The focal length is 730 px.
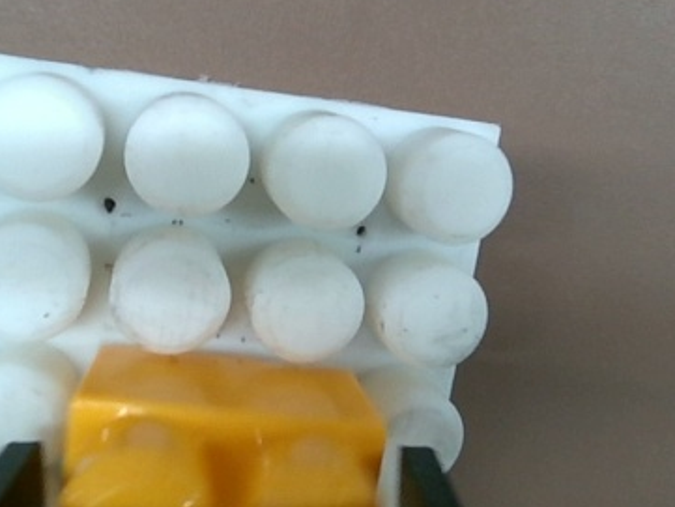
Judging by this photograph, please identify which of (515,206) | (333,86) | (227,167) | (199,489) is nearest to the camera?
(199,489)

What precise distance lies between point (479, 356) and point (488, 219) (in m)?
0.05

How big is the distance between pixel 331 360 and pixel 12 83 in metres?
0.10

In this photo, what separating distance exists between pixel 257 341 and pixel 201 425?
0.04m

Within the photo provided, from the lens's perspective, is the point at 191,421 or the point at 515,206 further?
the point at 515,206

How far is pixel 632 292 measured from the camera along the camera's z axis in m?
0.22

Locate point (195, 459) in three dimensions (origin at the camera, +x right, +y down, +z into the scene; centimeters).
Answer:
(-2.7, 3.9, 14.0)

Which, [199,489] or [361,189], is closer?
[199,489]

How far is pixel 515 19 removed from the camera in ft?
0.62

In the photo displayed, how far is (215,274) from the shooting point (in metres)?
0.16

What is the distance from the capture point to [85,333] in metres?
0.17

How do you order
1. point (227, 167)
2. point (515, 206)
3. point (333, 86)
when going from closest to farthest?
point (227, 167) < point (333, 86) < point (515, 206)

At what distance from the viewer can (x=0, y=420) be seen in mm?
157

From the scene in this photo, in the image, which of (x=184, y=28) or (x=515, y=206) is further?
(x=515, y=206)

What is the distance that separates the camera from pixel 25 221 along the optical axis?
0.500ft

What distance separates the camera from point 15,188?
0.15 meters

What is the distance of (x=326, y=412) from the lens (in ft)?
0.51

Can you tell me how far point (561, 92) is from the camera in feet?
0.65

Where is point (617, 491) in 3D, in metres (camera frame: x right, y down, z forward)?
(0.086, 0.073, 0.238)

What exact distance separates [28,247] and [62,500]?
0.174 feet

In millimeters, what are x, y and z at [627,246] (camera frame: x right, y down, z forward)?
(82, -3, 216)

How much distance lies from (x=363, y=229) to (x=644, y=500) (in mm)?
136
